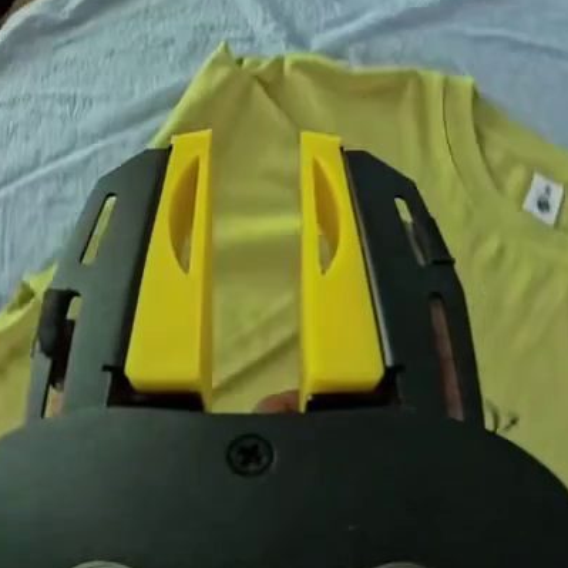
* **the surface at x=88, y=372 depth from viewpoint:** 7 centimetres
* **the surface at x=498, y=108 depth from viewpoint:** 30 centimetres
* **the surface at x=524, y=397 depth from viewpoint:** 26 centimetres
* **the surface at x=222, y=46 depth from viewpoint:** 32 centimetres
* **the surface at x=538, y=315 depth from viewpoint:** 27 centimetres
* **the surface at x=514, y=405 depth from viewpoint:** 26 centimetres
